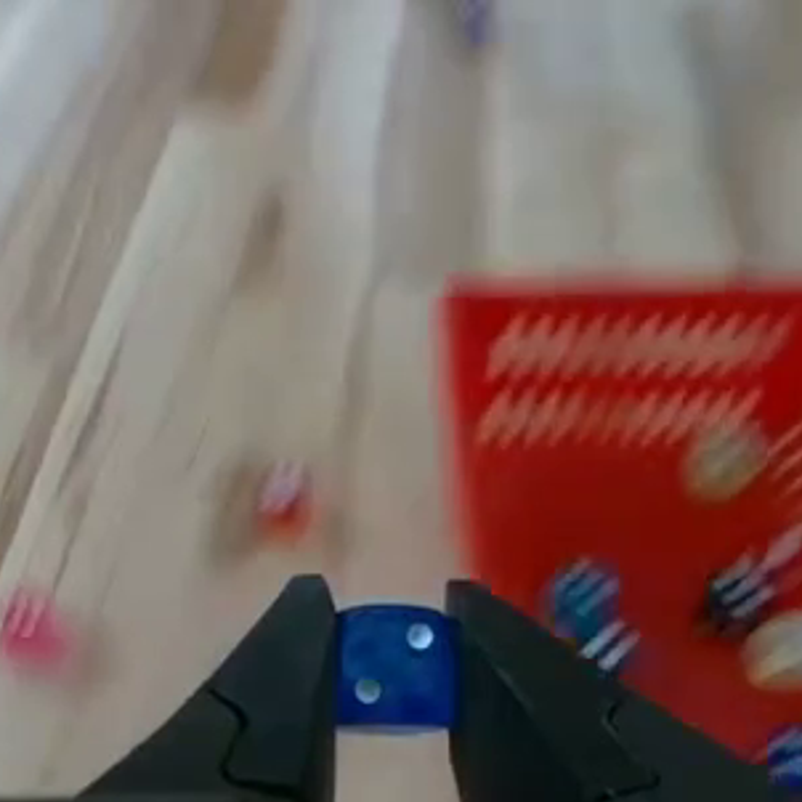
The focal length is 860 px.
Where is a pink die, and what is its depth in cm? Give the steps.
Pixel: (30, 625)
Edge pixels: (33, 590), (33, 665)
Size in the image = 665 − 590 = 75 px
Real size ≈ 2.1 cm
Distance = focal length × real size ÷ size in the image = 860 × 2.1 ÷ 75 = 24.1 cm
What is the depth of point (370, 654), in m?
0.094
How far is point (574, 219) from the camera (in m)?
0.326
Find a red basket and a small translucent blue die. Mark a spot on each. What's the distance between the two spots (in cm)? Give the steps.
Red basket: pixel (593, 370), depth ≈ 23.9 cm
Small translucent blue die: pixel (397, 681), depth ≈ 9.4 cm
Difference across the image ≈ 8.8 cm
Depth difference = 23.9 − 9.4 = 14.5 cm
Total distance = √(difference across the image² + depth difference²) = √(8.8² + 14.5²) = 17.0 cm
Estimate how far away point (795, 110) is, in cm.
36.4
